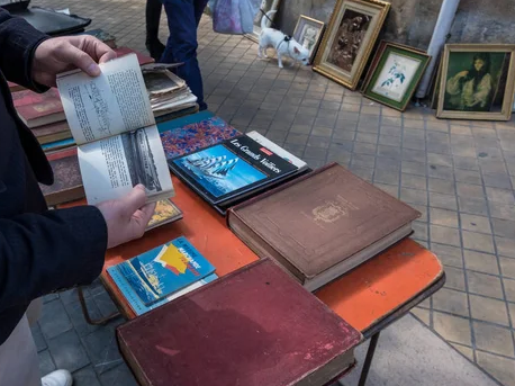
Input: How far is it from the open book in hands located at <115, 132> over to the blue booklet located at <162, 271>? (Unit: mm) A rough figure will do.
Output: 264 millimetres
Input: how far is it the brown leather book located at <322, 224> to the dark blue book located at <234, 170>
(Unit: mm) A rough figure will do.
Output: 259 millimetres
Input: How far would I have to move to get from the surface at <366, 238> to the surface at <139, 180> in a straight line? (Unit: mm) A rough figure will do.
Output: 412 millimetres
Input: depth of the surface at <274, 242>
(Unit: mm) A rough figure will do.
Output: 898 millimetres
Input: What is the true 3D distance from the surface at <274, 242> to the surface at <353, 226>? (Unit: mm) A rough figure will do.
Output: 149 millimetres
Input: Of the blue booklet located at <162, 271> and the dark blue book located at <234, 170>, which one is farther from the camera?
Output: The dark blue book
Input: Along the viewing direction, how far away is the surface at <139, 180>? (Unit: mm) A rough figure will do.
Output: 820 millimetres
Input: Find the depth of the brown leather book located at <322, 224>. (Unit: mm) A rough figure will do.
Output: 924 millimetres
